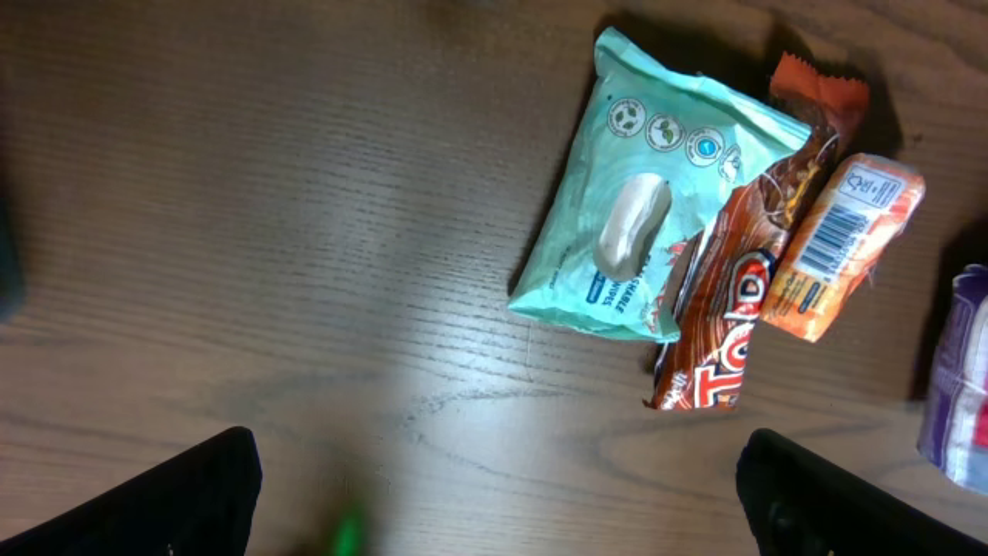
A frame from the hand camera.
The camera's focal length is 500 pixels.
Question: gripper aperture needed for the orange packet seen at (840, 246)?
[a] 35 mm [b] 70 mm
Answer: [a] 35 mm

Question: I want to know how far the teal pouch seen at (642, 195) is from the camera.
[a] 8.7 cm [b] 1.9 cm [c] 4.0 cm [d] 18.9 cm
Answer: [d] 18.9 cm

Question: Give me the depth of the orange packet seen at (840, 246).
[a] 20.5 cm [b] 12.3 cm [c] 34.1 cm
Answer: [a] 20.5 cm

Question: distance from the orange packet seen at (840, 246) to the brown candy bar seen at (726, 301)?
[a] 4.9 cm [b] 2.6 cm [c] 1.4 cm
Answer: [a] 4.9 cm

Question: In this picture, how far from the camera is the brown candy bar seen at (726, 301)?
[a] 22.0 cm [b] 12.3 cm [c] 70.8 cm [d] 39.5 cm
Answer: [a] 22.0 cm

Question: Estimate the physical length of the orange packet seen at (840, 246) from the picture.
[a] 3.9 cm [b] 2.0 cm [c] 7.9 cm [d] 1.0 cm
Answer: [c] 7.9 cm

